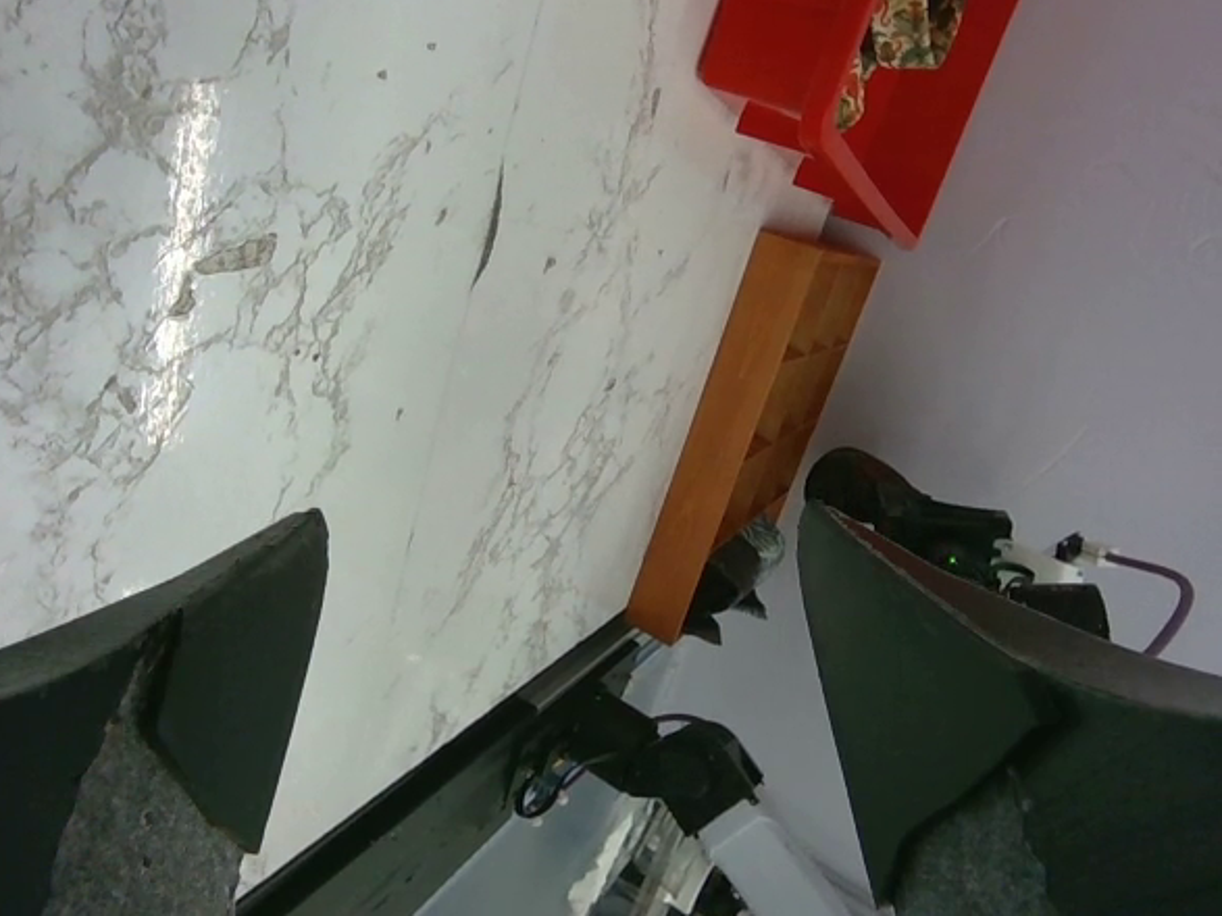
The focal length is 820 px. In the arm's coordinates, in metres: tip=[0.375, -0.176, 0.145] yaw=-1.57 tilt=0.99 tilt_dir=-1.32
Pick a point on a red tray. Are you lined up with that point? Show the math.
Red tray: pixel (785, 40)
Going straight down, the gripper lands at: (127, 310)
Gap right in the picture ≈ 0.316 m
Gap up in the picture ≈ 0.008 m
Picture right, in the arm's axes = (cos(yaw), sin(yaw)) = (cos(-1.57), sin(-1.57)) = (0.001, -1.000)
Picture up, in the arm's axes = (-sin(yaw), cos(yaw)) = (1.000, 0.001)
Move = gap right * picture right + gap up * picture up = 0.316 * (0.001, -1.000) + 0.008 * (1.000, 0.001) = (0.008, -0.316) m
Goal = tip + move = (0.375, -0.176) + (0.008, -0.316) = (0.383, -0.492) m
Length of the move = sqrt(0.008^2 + (-0.316)^2) = 0.316 m
Lined up (within 0.02 m)? 0.316 >= 0.02, so no
